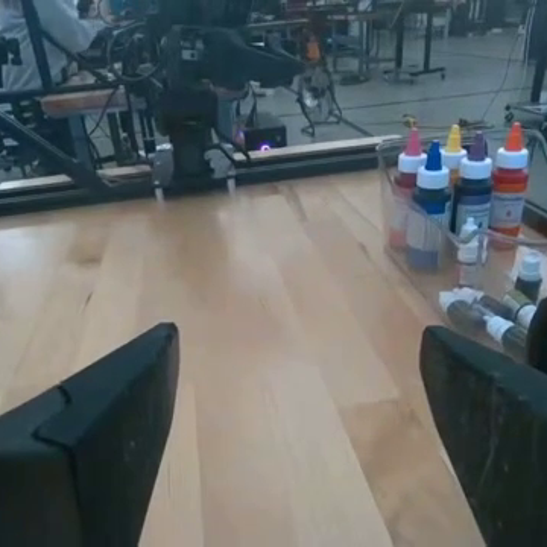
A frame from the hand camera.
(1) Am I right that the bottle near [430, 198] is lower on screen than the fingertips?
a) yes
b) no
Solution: b
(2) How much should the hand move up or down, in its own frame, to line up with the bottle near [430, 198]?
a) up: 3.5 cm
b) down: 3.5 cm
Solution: b
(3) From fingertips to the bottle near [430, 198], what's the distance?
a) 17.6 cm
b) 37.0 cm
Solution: b
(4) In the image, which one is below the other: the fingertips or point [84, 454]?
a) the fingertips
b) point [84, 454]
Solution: b
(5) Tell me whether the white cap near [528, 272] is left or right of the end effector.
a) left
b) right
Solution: b
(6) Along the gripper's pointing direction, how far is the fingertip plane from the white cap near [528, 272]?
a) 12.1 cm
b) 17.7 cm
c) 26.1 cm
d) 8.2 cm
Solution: c
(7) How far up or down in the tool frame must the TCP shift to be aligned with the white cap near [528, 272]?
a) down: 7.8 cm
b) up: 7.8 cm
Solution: a
